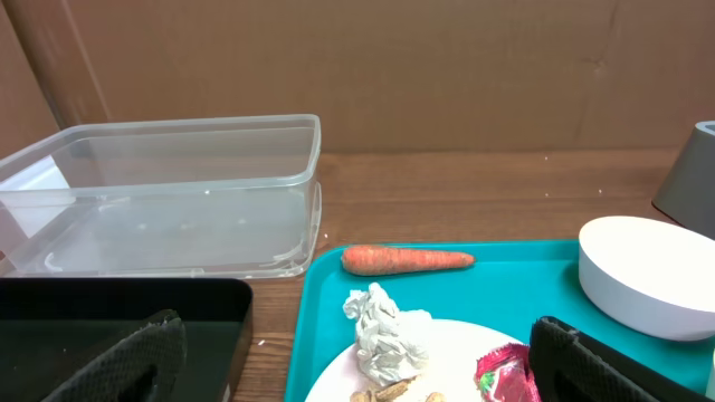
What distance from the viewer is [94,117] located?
61.2cm

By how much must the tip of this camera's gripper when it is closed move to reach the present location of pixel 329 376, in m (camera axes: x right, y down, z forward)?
(-0.019, 0.084, 0.147)

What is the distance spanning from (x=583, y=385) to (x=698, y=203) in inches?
17.35

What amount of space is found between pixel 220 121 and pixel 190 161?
0.225 ft

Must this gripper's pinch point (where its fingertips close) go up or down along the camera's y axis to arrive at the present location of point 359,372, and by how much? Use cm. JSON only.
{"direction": "down", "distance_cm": 8.5}

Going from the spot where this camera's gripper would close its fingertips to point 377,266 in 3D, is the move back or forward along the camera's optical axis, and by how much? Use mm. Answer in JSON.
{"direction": "forward", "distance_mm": 241}

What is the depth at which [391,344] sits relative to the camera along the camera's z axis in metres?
0.233

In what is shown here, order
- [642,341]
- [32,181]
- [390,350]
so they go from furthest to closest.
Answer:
[32,181] > [642,341] > [390,350]

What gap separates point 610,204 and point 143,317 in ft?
1.750

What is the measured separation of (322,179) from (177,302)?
28.3 cm

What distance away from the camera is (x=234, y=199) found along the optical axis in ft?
1.029

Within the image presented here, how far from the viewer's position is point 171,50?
55.0cm

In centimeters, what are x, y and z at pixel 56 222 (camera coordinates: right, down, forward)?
(-27.6, 1.9, 32.8)

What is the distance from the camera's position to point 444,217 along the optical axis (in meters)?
0.444

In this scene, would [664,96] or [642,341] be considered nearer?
[642,341]

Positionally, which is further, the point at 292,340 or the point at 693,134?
the point at 693,134

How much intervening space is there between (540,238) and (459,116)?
261 millimetres

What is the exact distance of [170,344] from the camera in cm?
8.9

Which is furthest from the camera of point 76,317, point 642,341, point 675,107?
point 675,107

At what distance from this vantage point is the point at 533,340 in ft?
0.312

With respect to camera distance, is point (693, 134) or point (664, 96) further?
point (664, 96)

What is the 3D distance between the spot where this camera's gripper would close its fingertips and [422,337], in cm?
16.7

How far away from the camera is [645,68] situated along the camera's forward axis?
0.540 m

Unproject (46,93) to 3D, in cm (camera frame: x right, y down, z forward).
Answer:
(-50.9, -17.7, 58.5)

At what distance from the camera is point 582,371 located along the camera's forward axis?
74 millimetres

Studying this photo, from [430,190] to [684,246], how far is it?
0.269 m

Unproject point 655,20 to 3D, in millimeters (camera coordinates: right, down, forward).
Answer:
(418, -256, 508)
